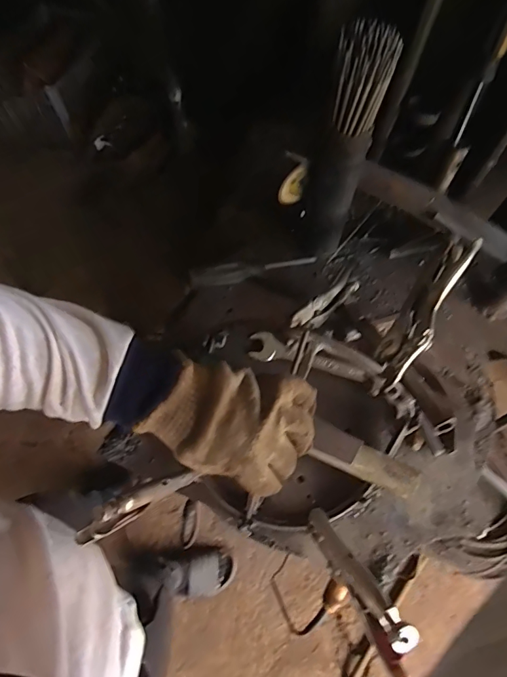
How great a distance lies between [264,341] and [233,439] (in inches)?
8.85

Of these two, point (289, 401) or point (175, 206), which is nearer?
point (289, 401)

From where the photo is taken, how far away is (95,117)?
1608mm

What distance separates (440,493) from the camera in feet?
1.634

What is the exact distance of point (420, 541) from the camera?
1.538ft

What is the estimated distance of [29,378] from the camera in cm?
30.3

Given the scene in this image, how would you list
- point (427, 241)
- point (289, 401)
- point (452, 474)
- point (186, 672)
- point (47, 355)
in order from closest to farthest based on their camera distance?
point (47, 355) < point (289, 401) < point (452, 474) < point (427, 241) < point (186, 672)

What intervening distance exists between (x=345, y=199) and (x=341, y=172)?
38 millimetres

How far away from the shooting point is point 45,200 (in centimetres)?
175.0

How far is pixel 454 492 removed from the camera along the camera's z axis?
0.494m

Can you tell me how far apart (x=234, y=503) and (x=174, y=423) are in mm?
176

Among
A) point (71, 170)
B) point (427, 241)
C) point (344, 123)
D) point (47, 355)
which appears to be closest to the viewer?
point (47, 355)

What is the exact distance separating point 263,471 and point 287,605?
101.0 cm

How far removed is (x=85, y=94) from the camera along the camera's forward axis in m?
1.583

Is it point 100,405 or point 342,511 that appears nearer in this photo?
point 100,405

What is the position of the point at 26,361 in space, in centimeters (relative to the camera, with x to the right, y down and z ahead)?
(-15.7, 1.6, 29.8)

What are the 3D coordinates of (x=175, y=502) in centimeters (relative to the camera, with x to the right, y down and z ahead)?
(-22.8, 47.9, 126.6)

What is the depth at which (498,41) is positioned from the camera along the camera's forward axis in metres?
0.500

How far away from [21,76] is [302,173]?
4.757ft

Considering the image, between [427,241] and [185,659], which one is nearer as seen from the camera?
[427,241]

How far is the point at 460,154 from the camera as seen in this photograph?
0.619m

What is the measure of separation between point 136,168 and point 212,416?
1.529 m

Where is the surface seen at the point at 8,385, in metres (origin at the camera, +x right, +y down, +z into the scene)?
(-0.170, 0.032, 0.299)
